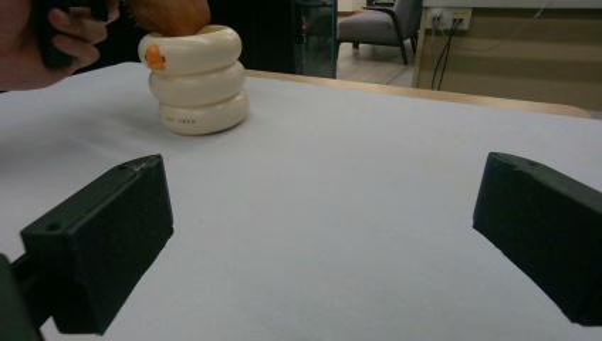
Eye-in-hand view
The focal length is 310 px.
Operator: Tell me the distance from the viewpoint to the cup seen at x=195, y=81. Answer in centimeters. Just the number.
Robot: 30.1
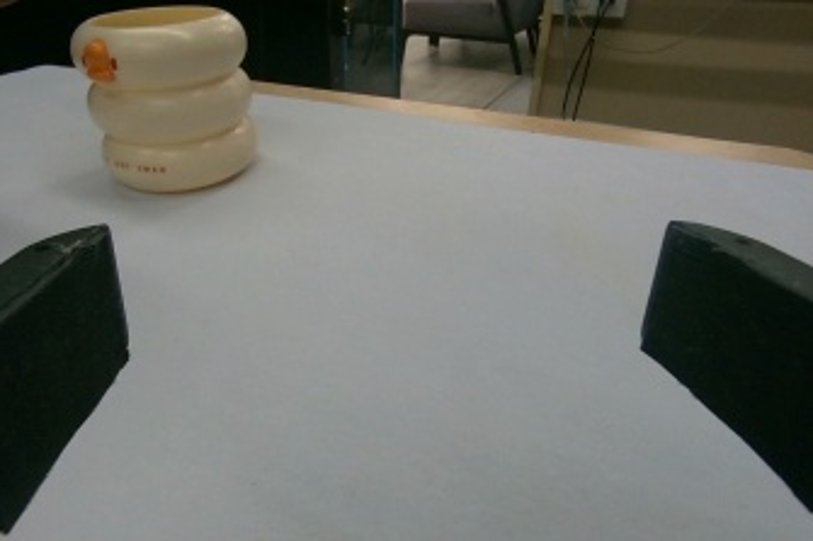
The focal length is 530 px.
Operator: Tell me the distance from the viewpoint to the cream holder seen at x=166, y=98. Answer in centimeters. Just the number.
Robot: 30.4
